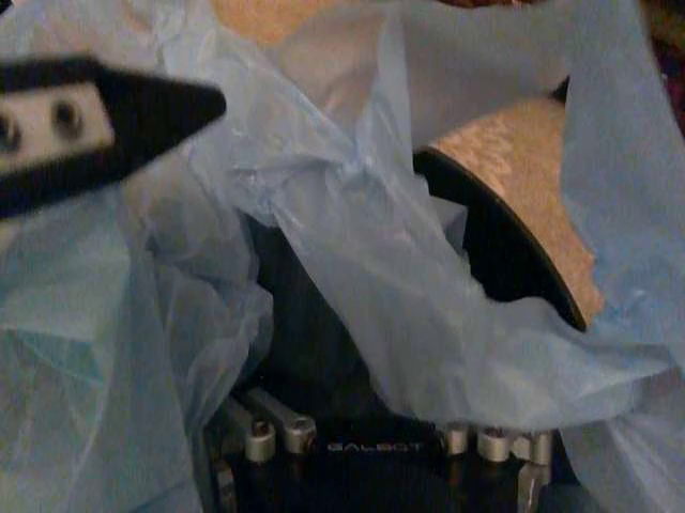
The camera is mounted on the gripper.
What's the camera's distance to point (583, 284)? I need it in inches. 20.3 inches
